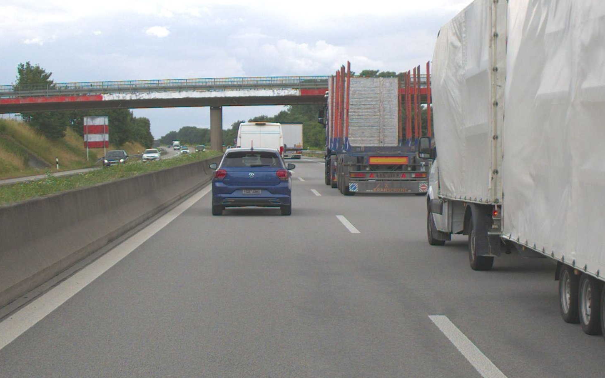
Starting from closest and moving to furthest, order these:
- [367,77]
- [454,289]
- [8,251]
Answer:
[8,251]
[454,289]
[367,77]

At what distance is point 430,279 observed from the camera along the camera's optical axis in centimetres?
1629

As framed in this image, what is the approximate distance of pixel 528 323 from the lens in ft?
40.2

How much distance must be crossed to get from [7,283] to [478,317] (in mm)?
4365

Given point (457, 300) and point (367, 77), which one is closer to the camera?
point (457, 300)

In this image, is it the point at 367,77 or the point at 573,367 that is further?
the point at 367,77

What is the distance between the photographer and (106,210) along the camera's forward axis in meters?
21.8

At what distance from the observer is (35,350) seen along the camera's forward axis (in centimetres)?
1053

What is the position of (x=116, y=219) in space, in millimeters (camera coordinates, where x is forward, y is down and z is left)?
(22396, 477, 2922)

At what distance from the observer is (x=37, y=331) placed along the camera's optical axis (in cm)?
1171

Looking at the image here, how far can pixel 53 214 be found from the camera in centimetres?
1678

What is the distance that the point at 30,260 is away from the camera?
14747 millimetres

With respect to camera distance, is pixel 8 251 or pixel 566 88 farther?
pixel 8 251

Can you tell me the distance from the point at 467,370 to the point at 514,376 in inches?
15.6

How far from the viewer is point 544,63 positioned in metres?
12.4

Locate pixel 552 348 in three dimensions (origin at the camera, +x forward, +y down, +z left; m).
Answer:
(10.81, 1.19, -1.89)

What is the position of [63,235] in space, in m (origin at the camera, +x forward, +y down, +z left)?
(17.42, 0.56, 2.92)

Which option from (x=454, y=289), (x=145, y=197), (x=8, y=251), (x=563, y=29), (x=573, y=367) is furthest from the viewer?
(x=145, y=197)

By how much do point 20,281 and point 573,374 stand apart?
618 centimetres

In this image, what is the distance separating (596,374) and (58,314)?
5.31 m

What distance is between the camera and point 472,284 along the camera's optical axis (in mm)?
15731

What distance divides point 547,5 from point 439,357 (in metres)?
3.70

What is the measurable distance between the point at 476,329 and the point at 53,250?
6.17 metres
